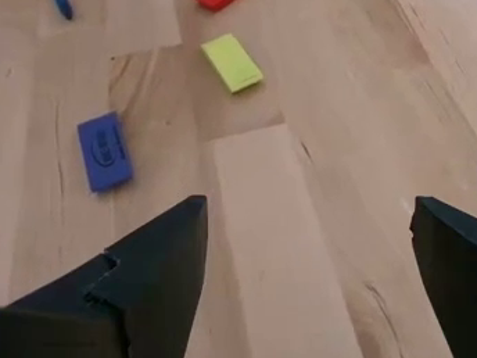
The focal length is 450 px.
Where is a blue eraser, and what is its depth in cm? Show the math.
Pixel: (107, 167)
Edge pixels: (83, 158), (124, 146)
Size in the image = √((124 - 83)² + (158 - 146)²) = 43 px
Real size ≈ 2.1 cm
Distance = focal length · real size / size in the image = 450 · 2.1 / 43 = 22.0 cm
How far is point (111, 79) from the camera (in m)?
0.27
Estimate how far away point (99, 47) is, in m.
0.28
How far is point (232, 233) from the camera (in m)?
0.20
